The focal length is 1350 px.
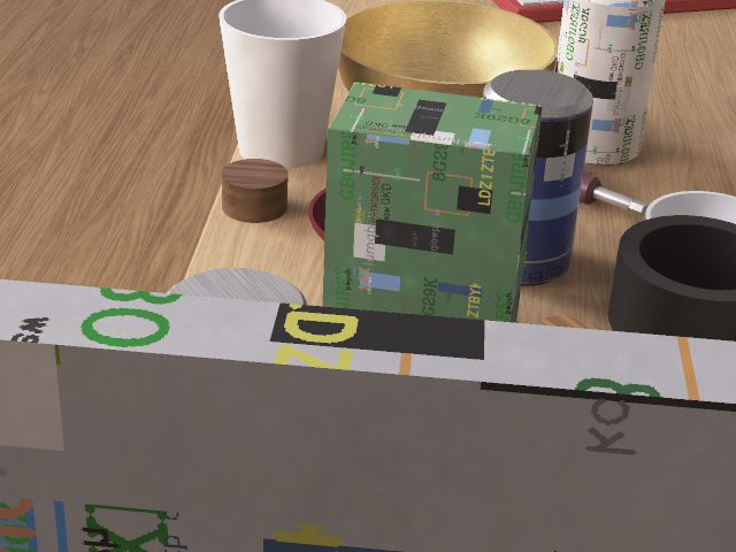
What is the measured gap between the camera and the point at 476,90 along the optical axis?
0.944 m

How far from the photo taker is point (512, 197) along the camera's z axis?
0.686 meters

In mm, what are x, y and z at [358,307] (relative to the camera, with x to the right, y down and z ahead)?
(-5, 17, 739)

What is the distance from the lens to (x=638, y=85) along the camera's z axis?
0.965 meters

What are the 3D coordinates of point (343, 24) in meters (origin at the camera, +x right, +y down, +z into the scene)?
(-0.017, -0.175, 0.939)

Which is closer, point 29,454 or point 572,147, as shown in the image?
point 29,454

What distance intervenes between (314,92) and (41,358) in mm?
716

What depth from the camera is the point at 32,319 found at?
248 mm

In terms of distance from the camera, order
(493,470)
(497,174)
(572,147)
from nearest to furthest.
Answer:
(493,470) → (497,174) → (572,147)

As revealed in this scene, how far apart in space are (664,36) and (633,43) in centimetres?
31.0

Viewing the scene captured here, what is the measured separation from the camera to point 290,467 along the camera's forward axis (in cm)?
25.2

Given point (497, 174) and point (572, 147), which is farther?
point (572, 147)

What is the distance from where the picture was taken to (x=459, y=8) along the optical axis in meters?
1.081

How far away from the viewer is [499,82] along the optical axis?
0.818 m

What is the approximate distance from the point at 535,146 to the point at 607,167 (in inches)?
11.86

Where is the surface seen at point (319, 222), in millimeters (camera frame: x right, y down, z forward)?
(-32, -35, 878)

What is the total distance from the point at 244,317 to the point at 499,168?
441 millimetres

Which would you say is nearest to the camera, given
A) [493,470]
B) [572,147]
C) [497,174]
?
[493,470]

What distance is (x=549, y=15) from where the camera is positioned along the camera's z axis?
1249mm

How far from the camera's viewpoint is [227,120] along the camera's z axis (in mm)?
2561

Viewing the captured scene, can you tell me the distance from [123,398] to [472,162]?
0.452 meters

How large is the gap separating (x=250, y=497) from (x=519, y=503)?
5.1cm
